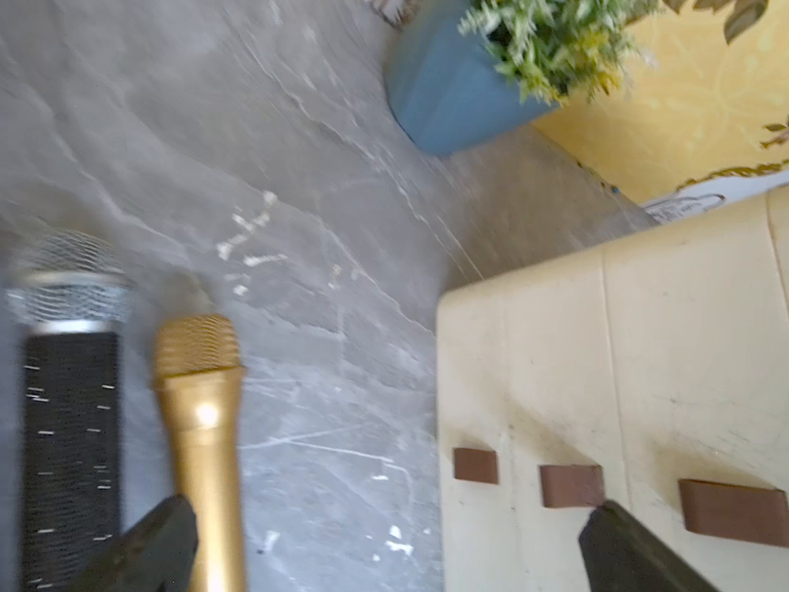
Q1. Looking down the gripper's axis, how far ahead of the tips is the black microphone at (68, 295)? Reply in plain English.
A1. The along-axis distance from the fingertips to the black microphone at (68, 295) works out to 101 millimetres.

Q2. What two moves in the plane at right angles to the fingers would put the TCP in line with the black microphone at (68, 295)? Reply in plain English.
A2. Centering the claw on the black microphone at (68, 295) means moving it 141 millimetres left and 4 millimetres up.

Q3. need to line the fingers up with the gold microphone at (198, 356), which way, left or right? Reply in plain English.
A3. To line up with the gold microphone at (198, 356), the gripper must shift left.

